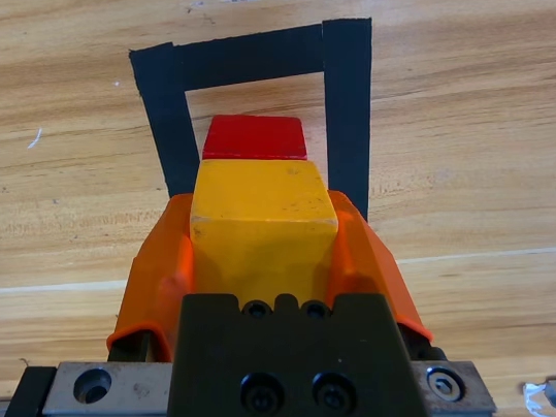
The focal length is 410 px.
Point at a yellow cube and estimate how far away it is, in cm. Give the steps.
Position in the image: (264, 223)
Edge pixels: (190, 231), (335, 234)
Size in the image = sqrt((335 - 190)^2 + (234 - 231)^2) = 145 px
Physical size ≈ 4.1 cm
Distance = focal length * physical size / size in the image = 410 * 4.1 / 145 = 11.6 cm
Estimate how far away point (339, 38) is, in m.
0.168
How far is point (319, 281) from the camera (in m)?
0.122
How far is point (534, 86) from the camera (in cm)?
17.3
